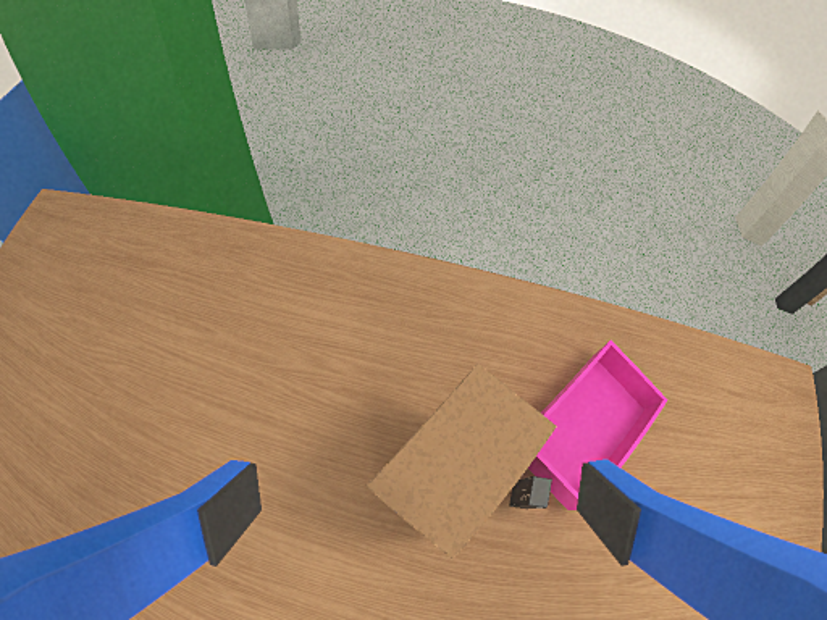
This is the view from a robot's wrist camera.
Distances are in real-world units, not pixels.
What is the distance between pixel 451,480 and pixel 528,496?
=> 118 millimeters
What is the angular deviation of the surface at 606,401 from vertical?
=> 90°
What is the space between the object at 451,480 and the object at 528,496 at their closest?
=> 26 millimeters
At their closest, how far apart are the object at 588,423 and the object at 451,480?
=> 16 millimeters
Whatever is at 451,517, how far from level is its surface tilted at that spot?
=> 0°
